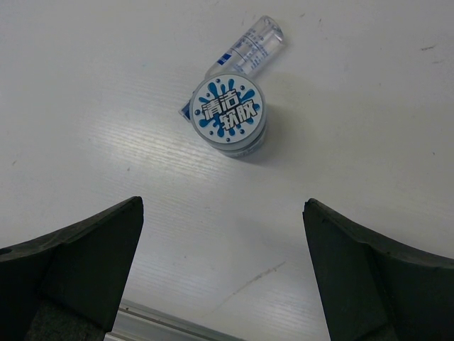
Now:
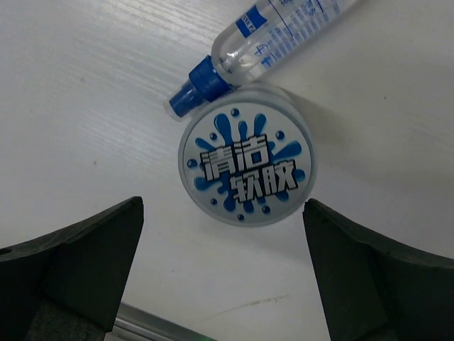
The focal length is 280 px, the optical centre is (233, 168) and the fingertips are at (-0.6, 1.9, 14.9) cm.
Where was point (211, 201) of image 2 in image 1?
[210, 132]
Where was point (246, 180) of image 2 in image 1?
[228, 116]
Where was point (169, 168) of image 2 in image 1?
[180, 163]
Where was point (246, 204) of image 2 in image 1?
[230, 131]
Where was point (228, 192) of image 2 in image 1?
[219, 125]
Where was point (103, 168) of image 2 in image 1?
[134, 172]
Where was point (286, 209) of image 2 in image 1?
[253, 129]
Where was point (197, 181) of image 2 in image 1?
[201, 122]
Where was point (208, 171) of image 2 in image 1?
[206, 114]
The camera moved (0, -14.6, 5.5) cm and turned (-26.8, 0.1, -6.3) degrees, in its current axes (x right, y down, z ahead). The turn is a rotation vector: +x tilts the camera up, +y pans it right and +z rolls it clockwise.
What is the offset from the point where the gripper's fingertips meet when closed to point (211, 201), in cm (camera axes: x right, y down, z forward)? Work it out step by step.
Same point in image 1: (210, 132)
Lens distortion: small
Without the rotation = (210, 132) rotated by (26.8, -0.1, 6.3) degrees = (218, -25)
Parallax in y = -25 − 201 = -226 px
Pixels from centre = -25 − 168 = -193 px
Depth = (focal length × move down − pixels from centre × move ahead) / parallax = (280 × (-14.6) − (-193) × 5.5) / (-226) = (-4088 − (-1061.5)) / (-226) = -3026.5 / (-226) = 13.4 cm
Right of the camera = (x − centre x) × depth / focal length = (211 − 233) × 13.4 / 280 = -1.1 cm
Down from the camera = (y − centre y) × depth / focal length = (201 − 168) × 13.4 / 280 = 1.6 cm
From the fingertips = (right, down, depth) − fingertips = (-1.1, 1.6, 13.4) − (-0.6, 1.9, 14.9) = (-0.5, -0.3, -1.5) cm
Would closing now pinch that exact spot? maybe
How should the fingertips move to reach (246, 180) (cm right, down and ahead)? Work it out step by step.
Same point in image 1: (228, 116)
Lens distortion: small
Without the rotation = (228, 116) rotated by (26.8, -0.1, 6.3) degrees = (242, -46)
Parallax in y = -46 − 180 = -226 px
Pixels from centre = -46 − 168 = -214 px
Depth = (focal length × move down − pixels from centre × move ahead) / parallax = (280 × (-14.6) − (-214) × 5.5) / (-226) = (-4088 − (-1177)) / (-226) = -2911 / (-226) = 12.9 cm
Right of the camera = (x − centre x) × depth / focal length = (246 − 233) × 12.9 / 280 = 0.6 cm
Down from the camera = (y − centre y) × depth / focal length = (180 − 168) × 12.9 / 280 = 0.6 cm
From the fingertips = (right, down, depth) − fingertips = (0.6, 0.6, 12.9) − (-0.6, 1.9, 14.9) = (1.2, -1.3, -2.0) cm
Would closing now pinch that exact spot? no
